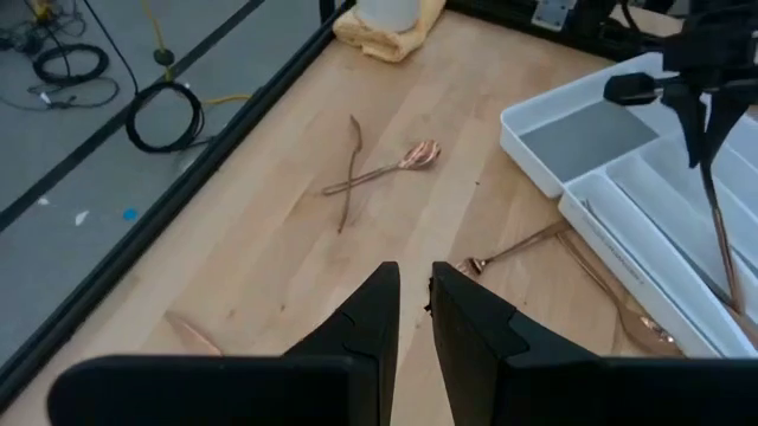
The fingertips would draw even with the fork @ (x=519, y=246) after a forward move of 31 centimetres.
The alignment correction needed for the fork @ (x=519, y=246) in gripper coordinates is 15 centimetres to the right and 13 centimetres down.
